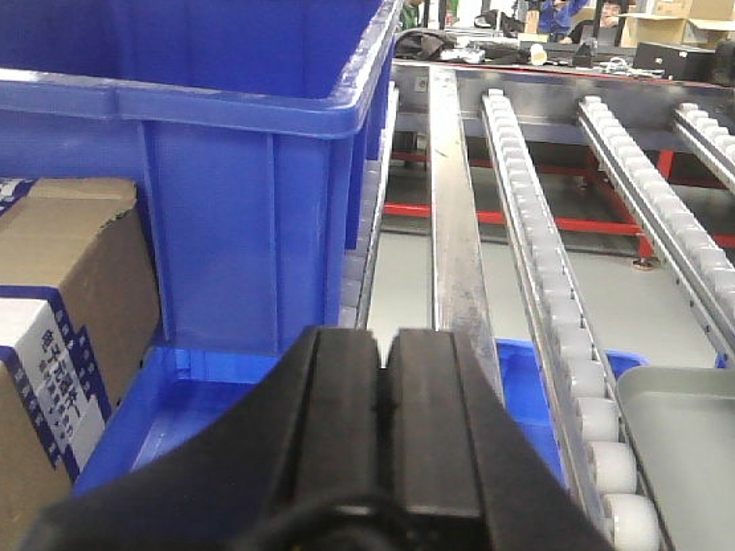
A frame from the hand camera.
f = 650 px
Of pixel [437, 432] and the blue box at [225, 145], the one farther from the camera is the blue box at [225, 145].
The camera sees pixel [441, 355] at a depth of eleven centimetres.
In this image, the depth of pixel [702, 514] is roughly thirty-seven centimetres.
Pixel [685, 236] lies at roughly sixty-two centimetres from the camera.
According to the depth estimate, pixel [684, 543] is thirty-six centimetres from the camera.
